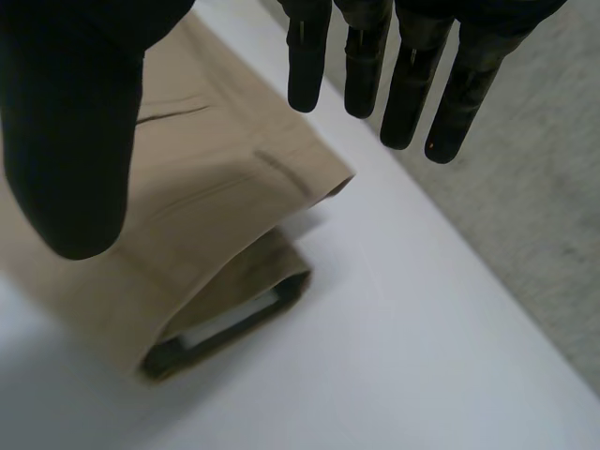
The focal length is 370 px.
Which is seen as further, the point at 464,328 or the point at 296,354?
the point at 464,328

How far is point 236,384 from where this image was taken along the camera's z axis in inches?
11.63

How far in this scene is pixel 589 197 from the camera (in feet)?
1.668

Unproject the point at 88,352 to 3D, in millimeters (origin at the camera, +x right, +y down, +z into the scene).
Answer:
(-148, 93, 260)

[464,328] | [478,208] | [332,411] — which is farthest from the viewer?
[478,208]

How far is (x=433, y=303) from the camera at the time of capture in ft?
1.555

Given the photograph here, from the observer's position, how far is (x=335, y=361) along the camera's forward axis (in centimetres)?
35.6

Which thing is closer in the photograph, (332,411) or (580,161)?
(332,411)

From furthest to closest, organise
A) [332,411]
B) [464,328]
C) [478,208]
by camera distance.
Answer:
[478,208], [464,328], [332,411]

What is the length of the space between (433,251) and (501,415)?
0.710 feet

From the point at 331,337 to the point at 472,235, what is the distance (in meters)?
0.357

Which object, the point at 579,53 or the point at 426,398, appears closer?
the point at 426,398

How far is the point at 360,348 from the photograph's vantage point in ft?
1.246

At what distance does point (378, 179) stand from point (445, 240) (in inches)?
5.56

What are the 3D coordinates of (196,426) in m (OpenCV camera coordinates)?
(-0.072, 0.147, 0.263)

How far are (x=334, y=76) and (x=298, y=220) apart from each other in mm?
369

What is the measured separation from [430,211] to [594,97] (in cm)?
25.7

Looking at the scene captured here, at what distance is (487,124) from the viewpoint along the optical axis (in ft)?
1.832

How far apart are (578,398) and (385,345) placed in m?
0.352

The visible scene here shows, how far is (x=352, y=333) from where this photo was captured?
15.14 inches

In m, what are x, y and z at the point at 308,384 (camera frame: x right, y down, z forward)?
(0.011, 0.145, 0.329)

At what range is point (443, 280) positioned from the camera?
51.1 centimetres

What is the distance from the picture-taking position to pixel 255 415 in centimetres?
28.9
